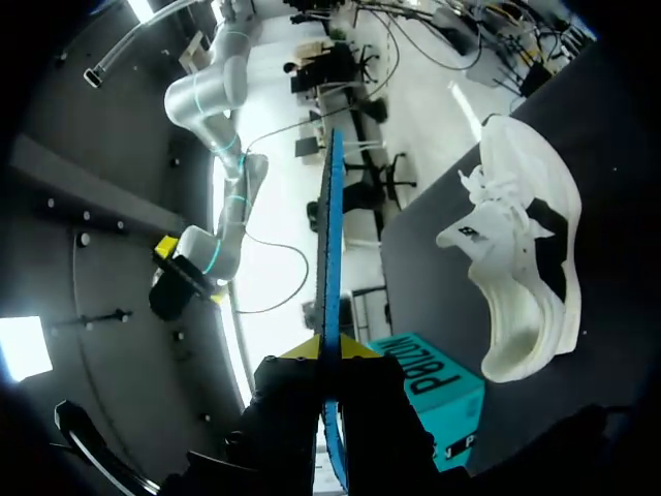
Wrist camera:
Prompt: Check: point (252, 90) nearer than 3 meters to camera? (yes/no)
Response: No.

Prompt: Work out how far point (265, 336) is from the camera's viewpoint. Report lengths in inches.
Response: 124.8 inches.

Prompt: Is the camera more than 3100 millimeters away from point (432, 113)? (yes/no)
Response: No.

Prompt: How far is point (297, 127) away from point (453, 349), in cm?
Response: 406.9 centimeters.

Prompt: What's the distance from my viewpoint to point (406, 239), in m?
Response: 0.641 meters.

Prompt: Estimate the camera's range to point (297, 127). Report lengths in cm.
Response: 347.8 centimeters.

